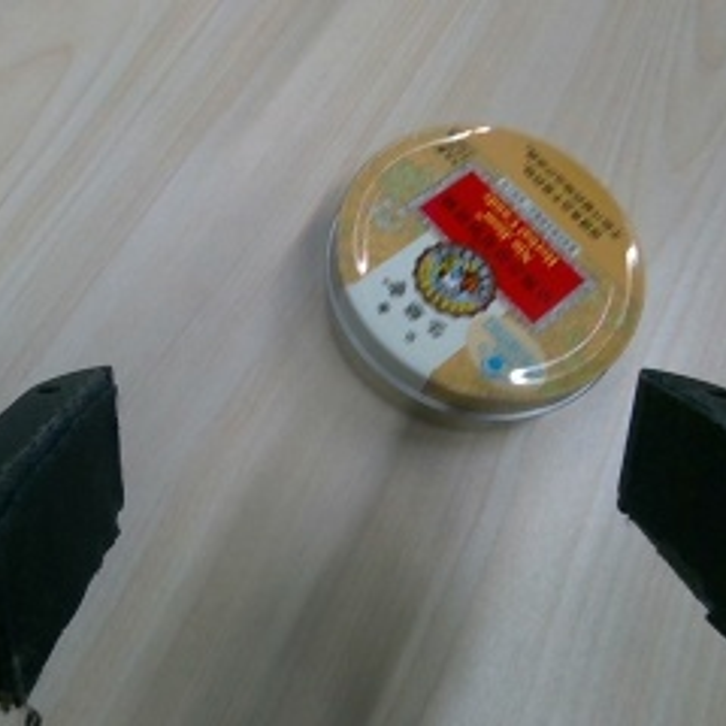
1. What's the actual width across the round gold candy tin @ (485,270)? I need it in inches.
The true width of the round gold candy tin @ (485,270) is 2.8 inches.
2. Could you estimate how far the round gold candy tin @ (485,270) is from the camera? I need it in inches.
The camera sees the round gold candy tin @ (485,270) at a depth of 5.6 inches.
